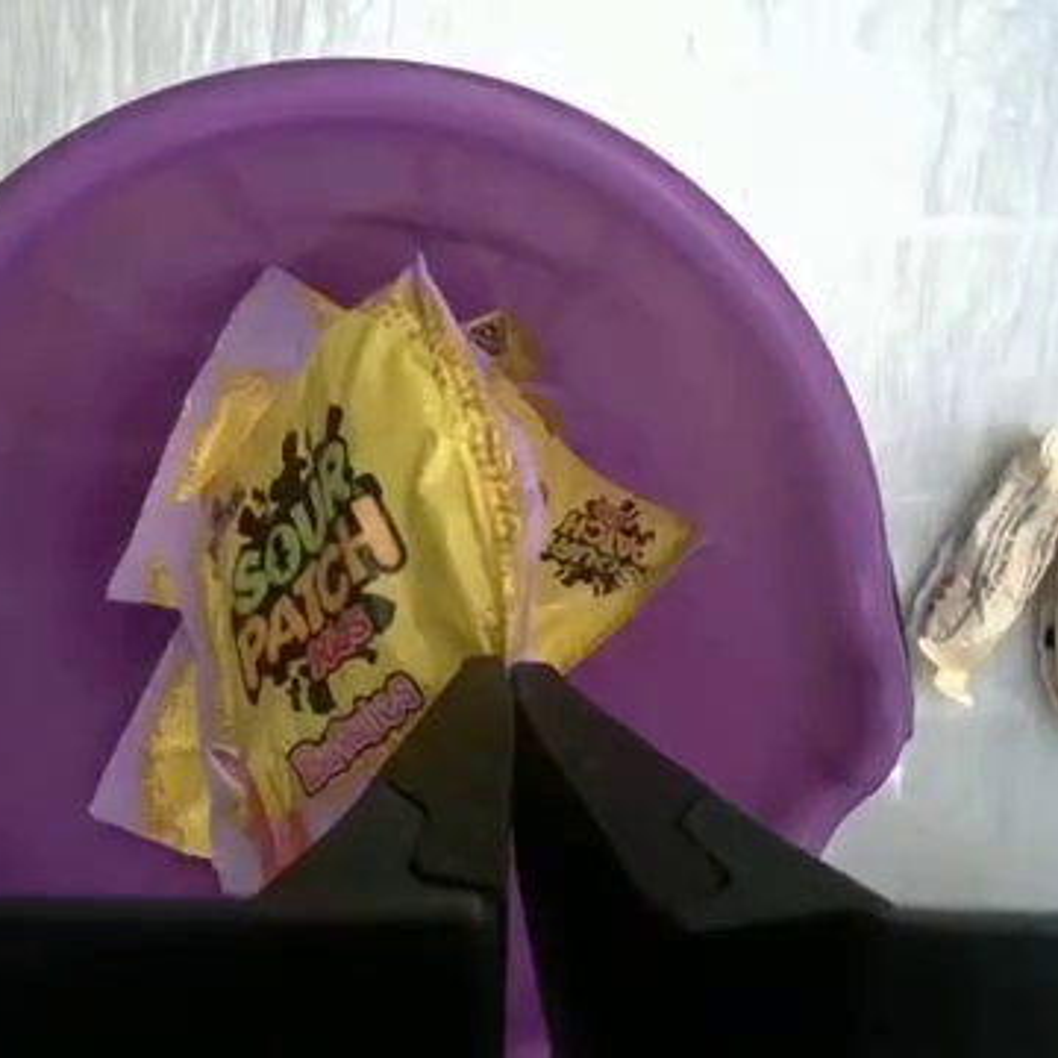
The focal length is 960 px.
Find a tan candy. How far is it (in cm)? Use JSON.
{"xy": [994, 559], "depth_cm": 26.7}
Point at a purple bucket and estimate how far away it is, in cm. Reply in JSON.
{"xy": [310, 166], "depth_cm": 15.1}
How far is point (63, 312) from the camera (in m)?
0.162
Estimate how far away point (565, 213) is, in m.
0.149
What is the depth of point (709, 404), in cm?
16.0
